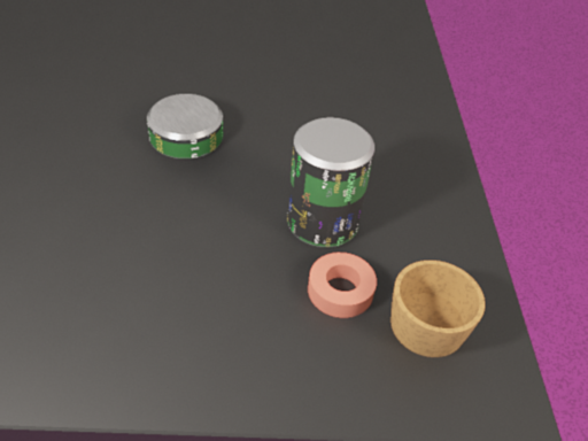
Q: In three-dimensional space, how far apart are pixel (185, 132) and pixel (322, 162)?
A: about 20.2 cm
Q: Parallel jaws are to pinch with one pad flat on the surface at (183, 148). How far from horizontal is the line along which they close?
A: about 0°
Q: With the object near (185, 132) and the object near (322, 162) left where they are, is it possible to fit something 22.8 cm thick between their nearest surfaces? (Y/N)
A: N
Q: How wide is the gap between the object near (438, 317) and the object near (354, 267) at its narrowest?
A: about 1.9 cm
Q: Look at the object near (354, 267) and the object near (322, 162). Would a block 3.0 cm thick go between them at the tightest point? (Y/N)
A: N
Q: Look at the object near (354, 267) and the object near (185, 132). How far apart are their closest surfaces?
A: about 20.3 cm
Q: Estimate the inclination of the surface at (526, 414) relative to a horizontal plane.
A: about 0°
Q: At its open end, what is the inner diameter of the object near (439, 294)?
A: about 6.8 cm
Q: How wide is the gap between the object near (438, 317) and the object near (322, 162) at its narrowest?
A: about 7.8 cm
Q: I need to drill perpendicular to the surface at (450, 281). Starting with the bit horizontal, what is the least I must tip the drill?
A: about 6°
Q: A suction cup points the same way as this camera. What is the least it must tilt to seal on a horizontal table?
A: about 44°
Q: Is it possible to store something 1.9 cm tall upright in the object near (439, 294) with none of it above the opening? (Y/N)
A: Y
